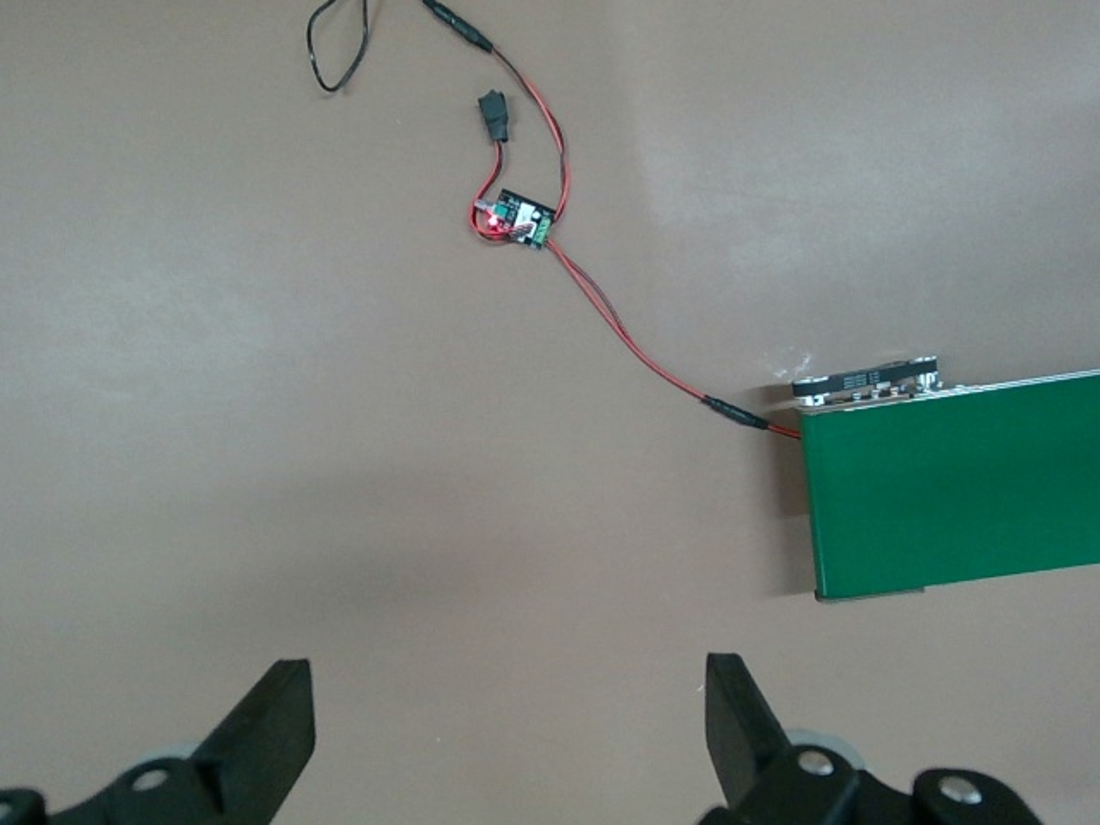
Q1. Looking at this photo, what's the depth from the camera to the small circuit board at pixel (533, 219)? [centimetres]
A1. 54.7

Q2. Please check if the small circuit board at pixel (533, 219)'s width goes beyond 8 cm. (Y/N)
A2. N

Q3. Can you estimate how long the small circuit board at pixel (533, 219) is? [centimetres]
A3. 4.9

